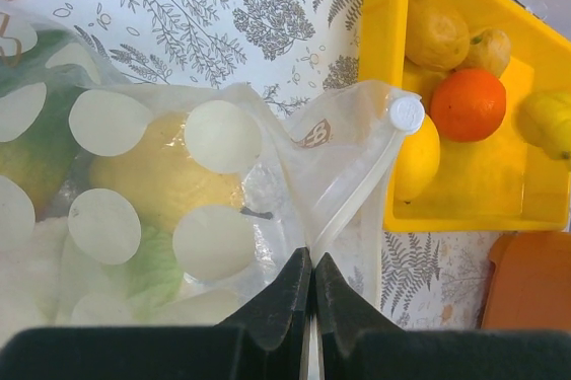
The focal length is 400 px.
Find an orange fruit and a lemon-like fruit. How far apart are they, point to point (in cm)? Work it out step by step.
Orange fruit: at (470, 100), depth: about 38.9 cm
Lemon-like fruit: at (418, 159), depth: about 34.4 cm
Gap across the image: about 9.0 cm
Depth gap = 38.9 - 34.4 = 4.5 cm
Straight-line distance = sqrt(gap across the image^2 + depth gap^2) = sqrt(9.0^2 + 4.5^2) = 10.1 cm
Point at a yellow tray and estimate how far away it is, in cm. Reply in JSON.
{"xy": [497, 182], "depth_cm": 54.0}
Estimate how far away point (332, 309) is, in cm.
8.8
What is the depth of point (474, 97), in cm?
38.8
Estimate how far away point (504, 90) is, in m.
0.409
